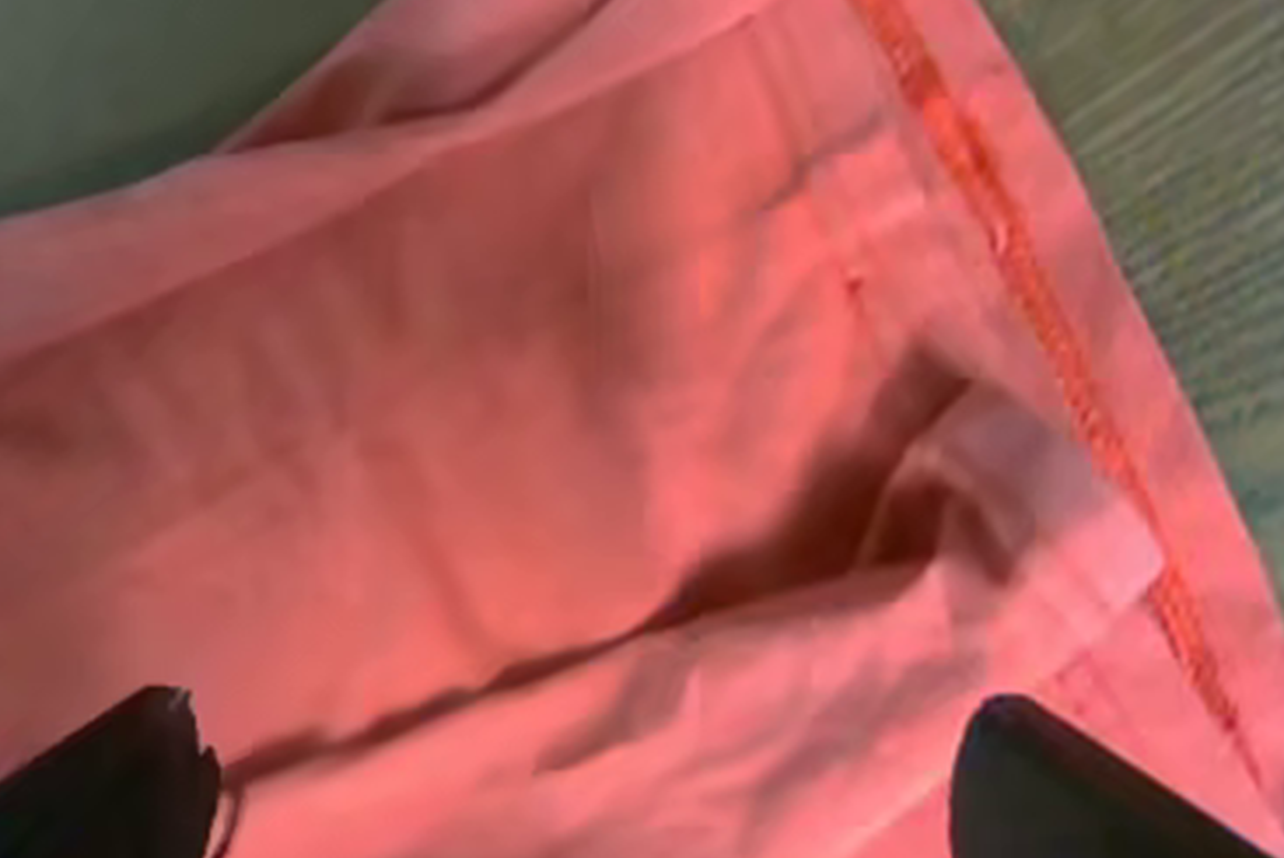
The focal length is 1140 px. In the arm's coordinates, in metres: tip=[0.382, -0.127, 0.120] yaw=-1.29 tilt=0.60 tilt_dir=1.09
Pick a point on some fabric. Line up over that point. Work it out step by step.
Fabric: pixel (568, 429)
Spot straight below the gripper: (880, 513)
Offset right in the picture ≈ -0.068 m
Offset up in the picture ≈ 0.011 m
Picture right, in the arm's axes = (cos(yaw), sin(yaw)) = (cos(-1.29), sin(-1.29)) = (0.277, -0.961)
Picture up, in the arm's axes = (-sin(yaw), cos(yaw)) = (0.961, 0.277)
Move = offset right * picture right + offset up * picture up = -0.068 * (0.277, -0.961) + 0.011 * (0.961, 0.277) = (-0.008, 0.068) m
Goal = tip + move = (0.382, -0.127) + (-0.008, 0.068) = (0.374, -0.059) m
Length of the move = sqrt((-0.008)^2 + 0.068^2) = 0.068 m
Lined up to begin with (within 0.02 m)? 0.068 >= 0.02, so no
